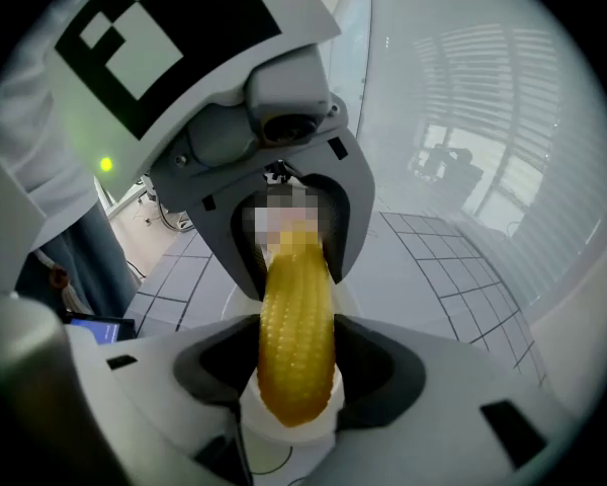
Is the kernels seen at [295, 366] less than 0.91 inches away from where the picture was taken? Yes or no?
no
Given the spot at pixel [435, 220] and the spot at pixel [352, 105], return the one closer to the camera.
spot at pixel [435, 220]
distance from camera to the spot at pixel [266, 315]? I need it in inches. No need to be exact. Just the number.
3
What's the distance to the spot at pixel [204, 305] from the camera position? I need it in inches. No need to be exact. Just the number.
5
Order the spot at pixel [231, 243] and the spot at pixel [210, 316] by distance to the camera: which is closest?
spot at pixel [231, 243]
